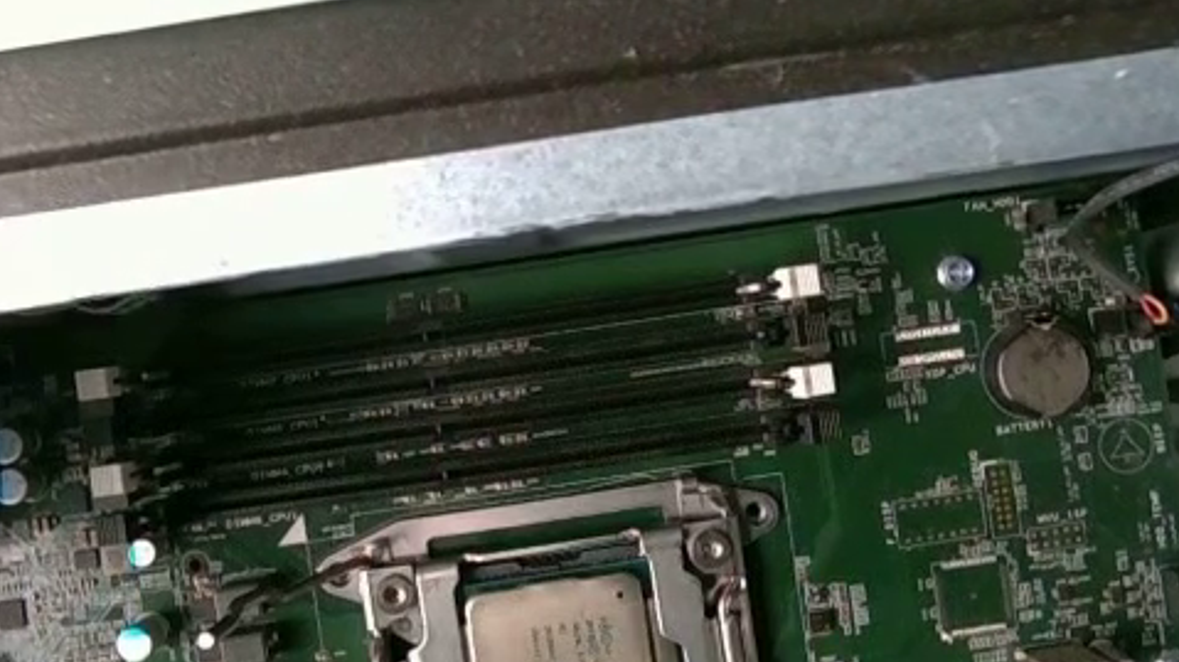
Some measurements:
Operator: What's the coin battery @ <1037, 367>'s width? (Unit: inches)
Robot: 0.9 inches
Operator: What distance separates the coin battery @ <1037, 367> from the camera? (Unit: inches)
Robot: 8.3 inches
